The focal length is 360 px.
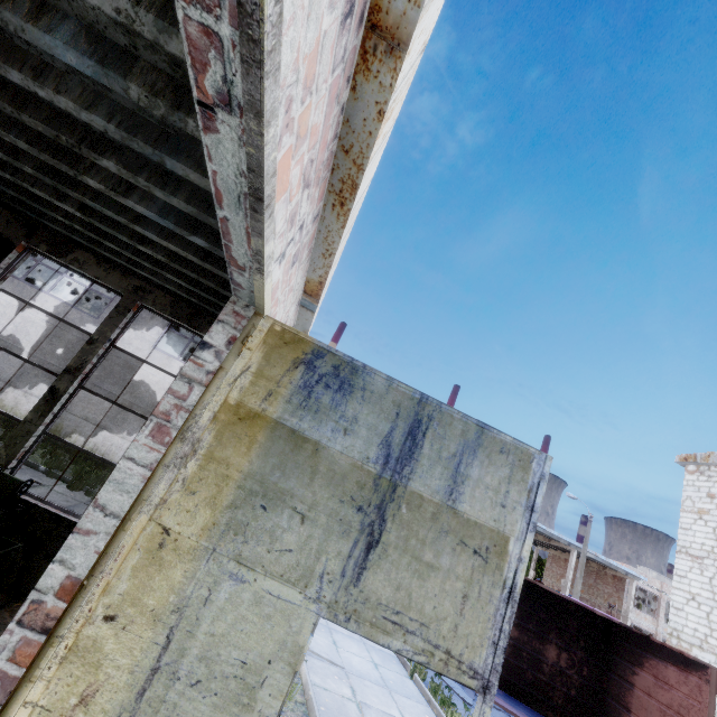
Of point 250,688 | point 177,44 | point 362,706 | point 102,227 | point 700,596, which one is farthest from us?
point 700,596

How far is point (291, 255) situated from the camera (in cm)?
296

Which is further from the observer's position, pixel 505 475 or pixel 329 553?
pixel 505 475

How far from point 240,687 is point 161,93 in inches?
149

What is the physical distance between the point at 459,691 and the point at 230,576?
9.95 meters

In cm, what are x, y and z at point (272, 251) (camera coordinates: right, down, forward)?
(-54, -68, 228)

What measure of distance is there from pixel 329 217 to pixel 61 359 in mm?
16029

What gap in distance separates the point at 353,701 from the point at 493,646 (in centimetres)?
546

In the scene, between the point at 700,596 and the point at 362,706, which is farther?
the point at 700,596

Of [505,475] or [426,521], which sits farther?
[505,475]

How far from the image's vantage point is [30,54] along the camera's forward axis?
8.71 feet

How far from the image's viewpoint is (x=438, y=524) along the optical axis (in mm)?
2742

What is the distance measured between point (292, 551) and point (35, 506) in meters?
4.69

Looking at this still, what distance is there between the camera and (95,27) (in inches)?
87.5

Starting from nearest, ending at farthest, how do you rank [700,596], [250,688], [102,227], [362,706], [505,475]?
[250,688], [505,475], [102,227], [362,706], [700,596]

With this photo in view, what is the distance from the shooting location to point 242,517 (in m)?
2.54

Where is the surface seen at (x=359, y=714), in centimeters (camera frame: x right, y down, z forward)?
(1, 590, 595)

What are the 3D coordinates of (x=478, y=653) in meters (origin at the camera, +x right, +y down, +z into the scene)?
(0.85, 2.08, 2.53)

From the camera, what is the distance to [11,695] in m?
2.09

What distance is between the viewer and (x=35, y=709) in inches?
81.3

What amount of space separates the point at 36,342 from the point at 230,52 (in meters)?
17.9

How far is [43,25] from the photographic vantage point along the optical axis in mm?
2209

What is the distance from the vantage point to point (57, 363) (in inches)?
558
